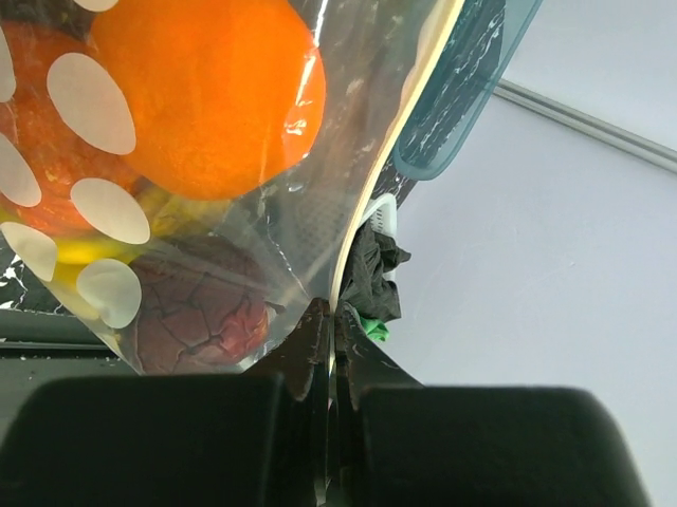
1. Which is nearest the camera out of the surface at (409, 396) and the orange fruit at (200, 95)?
The surface at (409, 396)
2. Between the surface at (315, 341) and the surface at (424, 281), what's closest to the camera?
The surface at (315, 341)
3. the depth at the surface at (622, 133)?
~780 mm
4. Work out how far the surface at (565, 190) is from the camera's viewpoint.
~805 mm
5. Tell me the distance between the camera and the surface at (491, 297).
~800 mm
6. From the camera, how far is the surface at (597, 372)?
~716 mm
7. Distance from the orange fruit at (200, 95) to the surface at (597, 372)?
~810 mm
